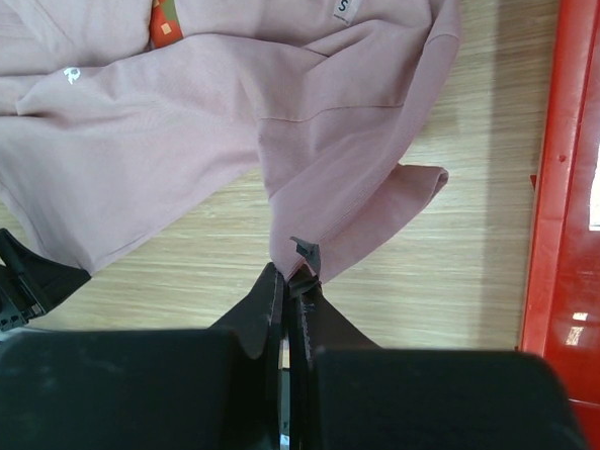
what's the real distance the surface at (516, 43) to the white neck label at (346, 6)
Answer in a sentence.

Measured in 3D, the distance from the surface at (516, 43) to the white neck label at (346, 6) is 10.7 centimeters.

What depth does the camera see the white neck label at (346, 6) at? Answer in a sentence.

By my estimate, the white neck label at (346, 6) is 25.5 centimeters from the camera.

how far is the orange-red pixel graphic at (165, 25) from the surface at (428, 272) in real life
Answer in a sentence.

From the surface at (428, 272) to the orange-red pixel graphic at (165, 25) it is 28.8 centimeters.

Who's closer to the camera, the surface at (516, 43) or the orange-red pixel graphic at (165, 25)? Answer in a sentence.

Between the orange-red pixel graphic at (165, 25) and the surface at (516, 43), the nearer to the camera turns out to be the surface at (516, 43).

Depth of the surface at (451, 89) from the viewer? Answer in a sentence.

In camera coordinates, the surface at (451, 89) has a depth of 26.0 centimeters.

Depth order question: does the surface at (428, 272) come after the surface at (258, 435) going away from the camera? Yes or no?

yes

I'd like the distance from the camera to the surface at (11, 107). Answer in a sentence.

The surface at (11, 107) has a depth from the camera of 40.7 centimeters.

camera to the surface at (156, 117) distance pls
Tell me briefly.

The scene depth at the surface at (156, 117) is 34.3 centimeters.

